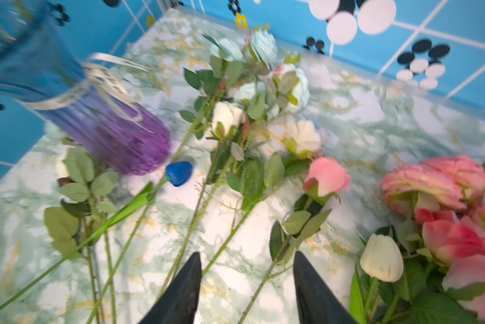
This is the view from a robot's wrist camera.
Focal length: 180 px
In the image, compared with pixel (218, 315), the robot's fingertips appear higher.
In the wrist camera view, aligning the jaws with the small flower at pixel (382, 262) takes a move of 0.15 m to the right and 0.09 m down.
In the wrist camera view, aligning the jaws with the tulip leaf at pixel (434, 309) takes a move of 0.18 m to the right and 0.11 m down.
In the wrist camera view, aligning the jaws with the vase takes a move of 0.17 m to the left and 0.08 m up.
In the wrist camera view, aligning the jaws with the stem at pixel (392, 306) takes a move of 0.17 m to the right and 0.15 m down.
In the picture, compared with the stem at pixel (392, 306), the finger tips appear higher.
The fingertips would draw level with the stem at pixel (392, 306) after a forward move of 0.05 m.
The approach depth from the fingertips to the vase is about 0.10 m.
